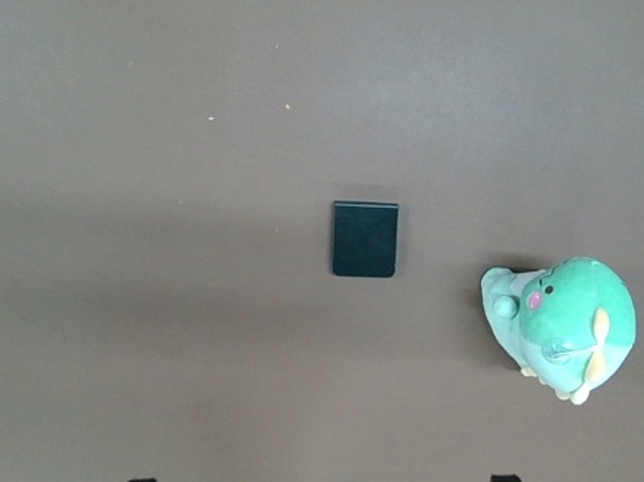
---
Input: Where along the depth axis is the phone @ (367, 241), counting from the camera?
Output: 63.0 cm.
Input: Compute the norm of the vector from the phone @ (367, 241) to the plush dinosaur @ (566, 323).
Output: 23.8 cm.
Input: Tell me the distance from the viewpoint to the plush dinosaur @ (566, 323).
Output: 46.9 cm.
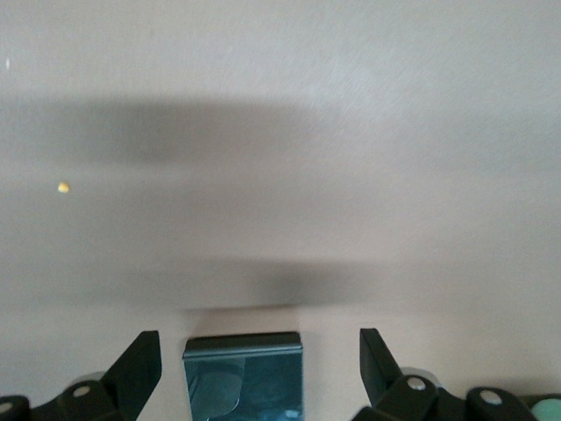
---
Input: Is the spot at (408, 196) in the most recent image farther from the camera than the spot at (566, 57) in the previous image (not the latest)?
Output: No.
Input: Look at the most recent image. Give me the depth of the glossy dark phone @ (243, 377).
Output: 20.5 cm.
